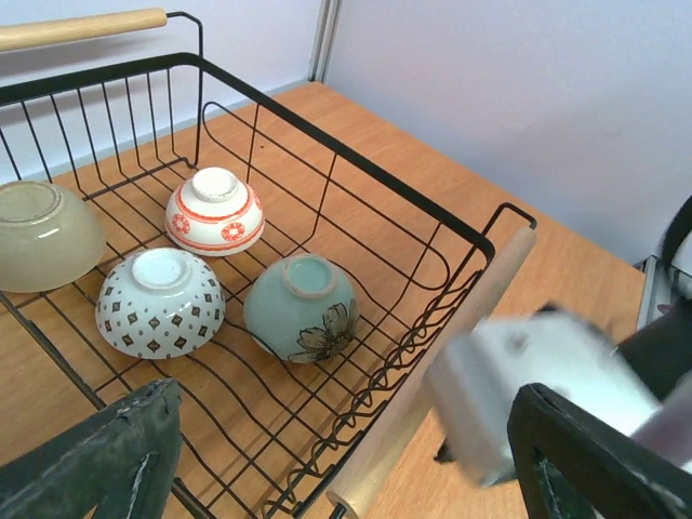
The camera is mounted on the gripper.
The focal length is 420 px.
What distance is there between the surface at 386,34 and the flower at pixel 330,330 in metres? -> 0.615
For this photo, is the surface at 313,361 or the surface at 397,53 closer to the camera? -> surface at 313,361
depth from camera for the flower at pixel 330,330
Measure in metres. -> 0.403
